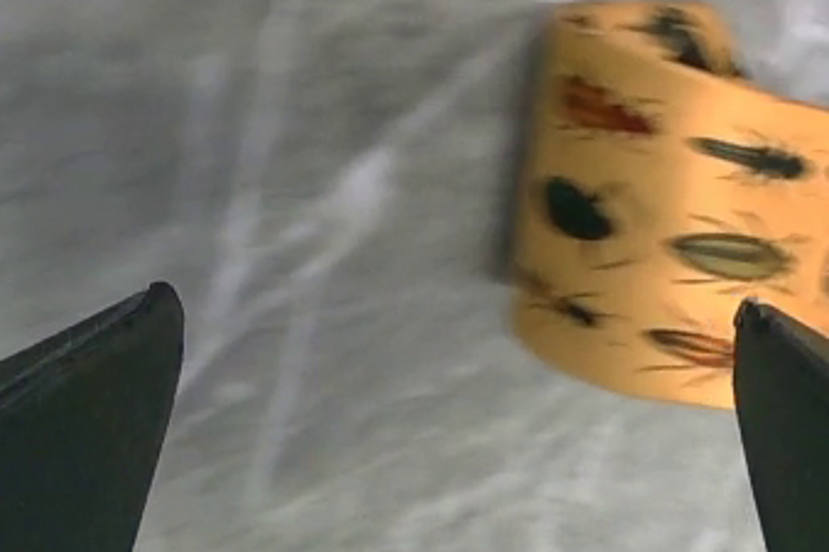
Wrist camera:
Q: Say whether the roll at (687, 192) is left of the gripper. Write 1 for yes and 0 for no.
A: 0
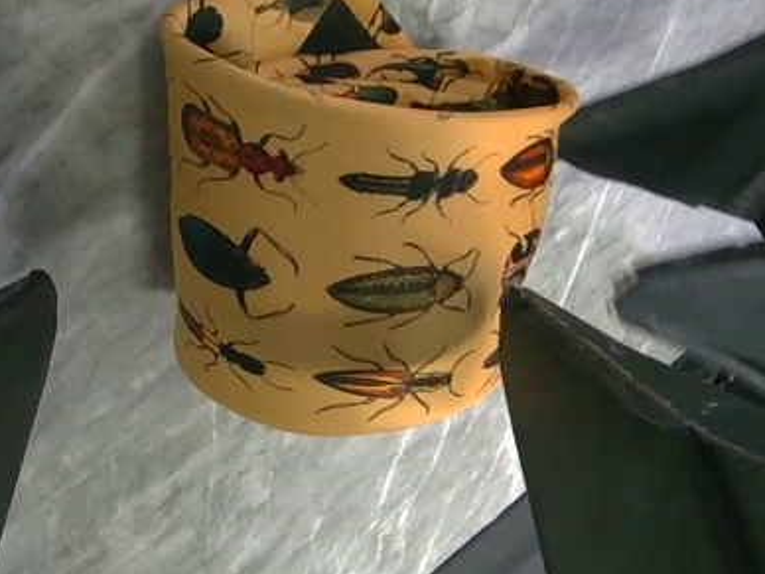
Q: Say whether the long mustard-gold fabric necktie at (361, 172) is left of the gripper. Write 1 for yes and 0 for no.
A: 0
